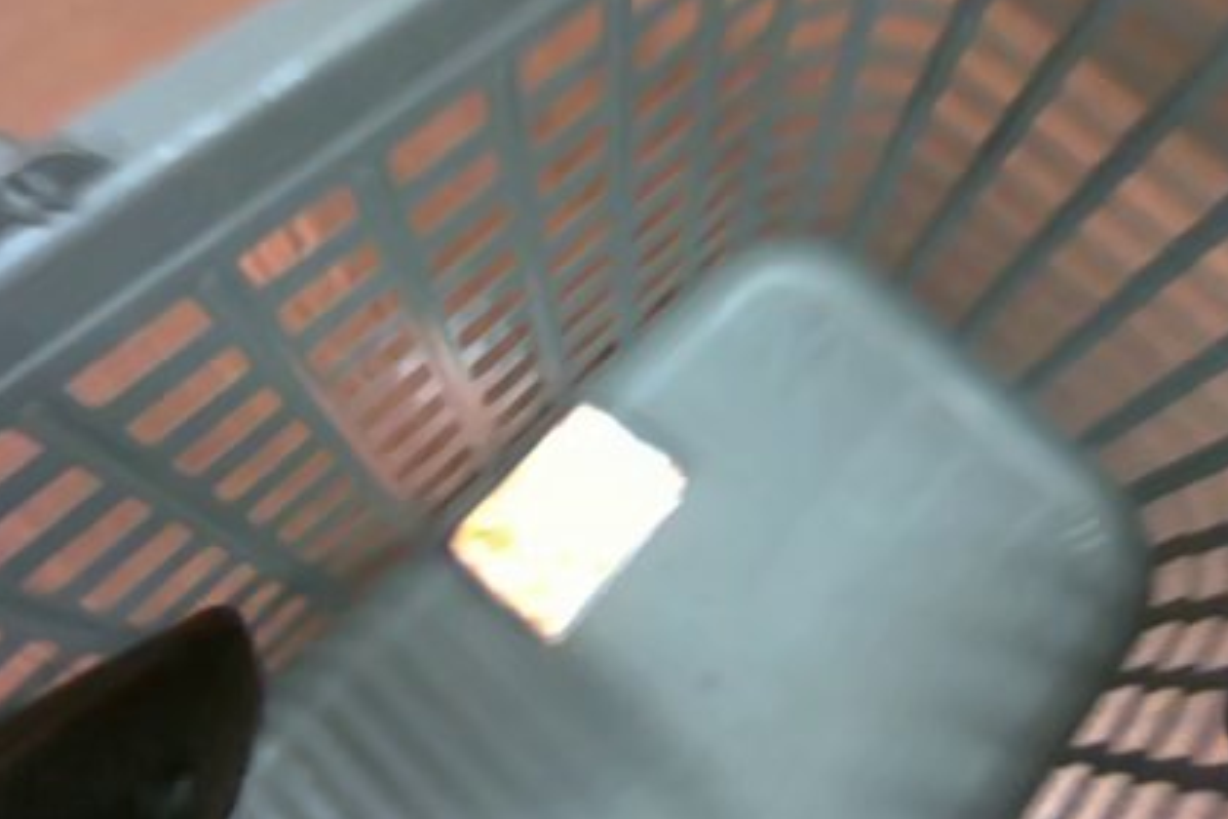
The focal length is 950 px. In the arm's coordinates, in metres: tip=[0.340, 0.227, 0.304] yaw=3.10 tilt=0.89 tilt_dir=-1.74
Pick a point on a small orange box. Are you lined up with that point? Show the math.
Small orange box: at (568, 519)
Where the gripper would land if lowered vertically: (609, 728)
Error right in the picture ≈ -0.021 m
Error up in the picture ≈ 0.077 m
Picture right, in the arm's axes = (cos(yaw), sin(yaw)) = (cos(3.10), sin(3.10)) = (-0.999, 0.042)
Picture up, in the arm's axes = (-sin(yaw), cos(yaw)) = (-0.042, -0.999)
Move = error right × picture right + error up × picture up = -0.021 × (-0.999, 0.042) + 0.077 × (-0.042, -0.999) = (0.018, -0.078) m
New position = tip + move = (0.340, 0.227) + (0.018, -0.078) = (0.358, 0.149) m
Length of the move = √(0.018² + (-0.078)²) = 0.080 m
Lined up (within 0.02 m)? 0.080 ≥ 0.02, so no
